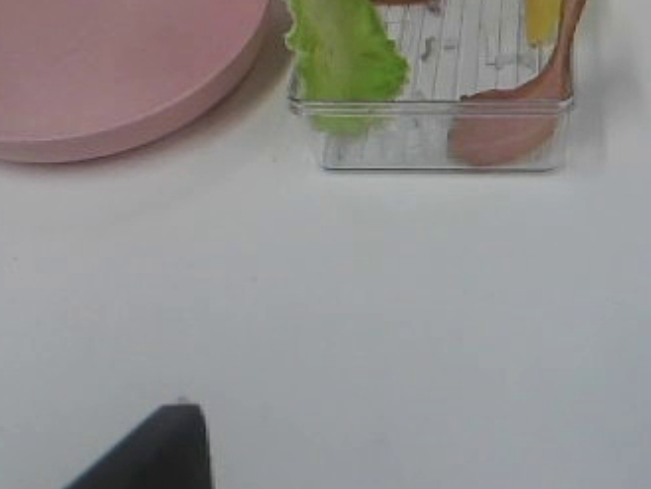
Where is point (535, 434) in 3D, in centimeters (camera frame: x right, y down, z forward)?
(8.1, 7.4, 37.9)

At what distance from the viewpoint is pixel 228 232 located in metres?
0.471

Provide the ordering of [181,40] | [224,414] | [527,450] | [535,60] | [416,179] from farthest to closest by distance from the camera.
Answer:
1. [181,40]
2. [535,60]
3. [416,179]
4. [224,414]
5. [527,450]

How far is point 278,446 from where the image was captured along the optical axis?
396 mm

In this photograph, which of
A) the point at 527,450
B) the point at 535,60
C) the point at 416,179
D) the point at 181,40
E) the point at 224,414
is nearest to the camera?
the point at 527,450

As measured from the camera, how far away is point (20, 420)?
1.390 feet

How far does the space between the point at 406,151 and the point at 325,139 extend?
3.9 centimetres

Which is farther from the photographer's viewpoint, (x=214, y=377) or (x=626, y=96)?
(x=626, y=96)

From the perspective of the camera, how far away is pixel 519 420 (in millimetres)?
384

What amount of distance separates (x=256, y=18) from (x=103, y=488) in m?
0.454

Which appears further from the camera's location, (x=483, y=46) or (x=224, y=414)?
(x=483, y=46)

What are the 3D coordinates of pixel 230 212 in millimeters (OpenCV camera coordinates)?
(-45, -15, 478)

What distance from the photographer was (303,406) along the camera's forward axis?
0.405 meters

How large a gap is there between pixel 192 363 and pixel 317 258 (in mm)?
72

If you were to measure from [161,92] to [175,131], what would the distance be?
2.7 centimetres

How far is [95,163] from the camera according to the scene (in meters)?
0.513

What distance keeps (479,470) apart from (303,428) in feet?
0.237

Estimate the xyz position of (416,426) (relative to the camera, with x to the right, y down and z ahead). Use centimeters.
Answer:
(3.6, 7.1, 39.0)

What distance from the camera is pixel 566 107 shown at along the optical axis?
43.4cm

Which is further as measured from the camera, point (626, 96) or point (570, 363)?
point (626, 96)

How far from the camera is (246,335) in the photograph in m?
0.432

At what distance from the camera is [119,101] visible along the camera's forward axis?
533 mm

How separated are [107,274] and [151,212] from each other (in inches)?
1.49
